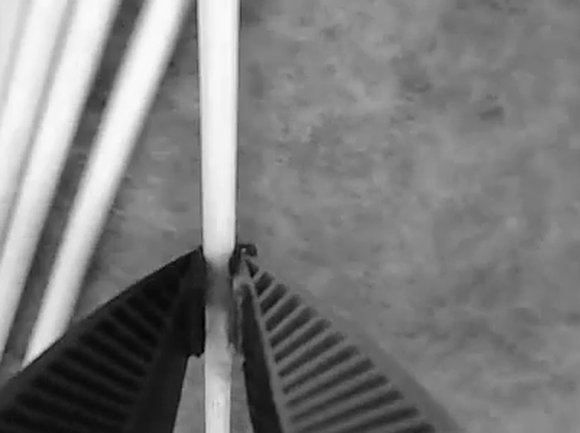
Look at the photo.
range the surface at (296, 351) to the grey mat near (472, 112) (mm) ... 49
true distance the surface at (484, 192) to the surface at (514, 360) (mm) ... 55
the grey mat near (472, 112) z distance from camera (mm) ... 113
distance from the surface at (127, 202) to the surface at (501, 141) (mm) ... 70
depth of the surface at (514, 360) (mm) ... 162
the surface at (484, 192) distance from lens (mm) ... 126
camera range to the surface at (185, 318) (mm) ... 119
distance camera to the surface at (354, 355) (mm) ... 103
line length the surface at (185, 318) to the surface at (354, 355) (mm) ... 32
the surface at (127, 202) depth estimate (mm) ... 127
